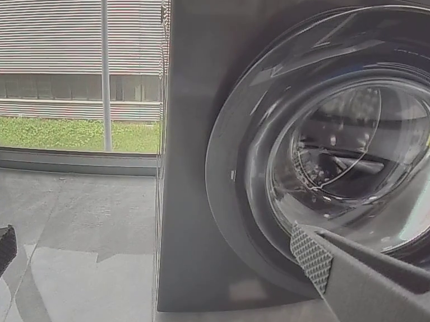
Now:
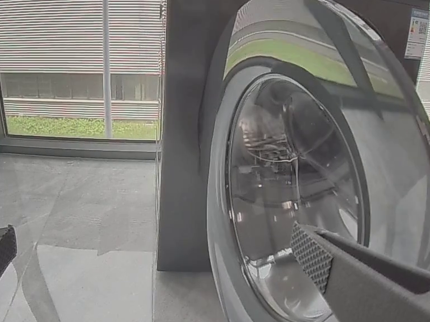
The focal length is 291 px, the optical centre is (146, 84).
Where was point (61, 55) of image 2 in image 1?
[54, 61]
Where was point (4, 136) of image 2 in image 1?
out of view
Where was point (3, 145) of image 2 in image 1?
out of view
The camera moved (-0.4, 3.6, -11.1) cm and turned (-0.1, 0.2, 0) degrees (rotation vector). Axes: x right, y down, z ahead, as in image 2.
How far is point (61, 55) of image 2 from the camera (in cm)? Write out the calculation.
Same point in image 1: (54, 61)
Lens distortion: small
Corrected for the turn = (54, 61) rotated by (0.1, -0.2, 0) degrees = (53, 60)
Disparity in x = 53 - 61 = -8 px, too small to triangulate
Depth ≈ 121.2 cm
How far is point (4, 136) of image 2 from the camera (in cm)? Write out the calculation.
Same point in image 1: out of view, so can't triangulate
Depth ≈ 131.0 cm
